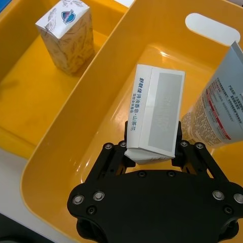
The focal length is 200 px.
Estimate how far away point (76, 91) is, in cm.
18.7
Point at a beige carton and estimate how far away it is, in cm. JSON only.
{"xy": [68, 43], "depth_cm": 24.7}
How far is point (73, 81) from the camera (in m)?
0.32
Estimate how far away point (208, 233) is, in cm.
8.9
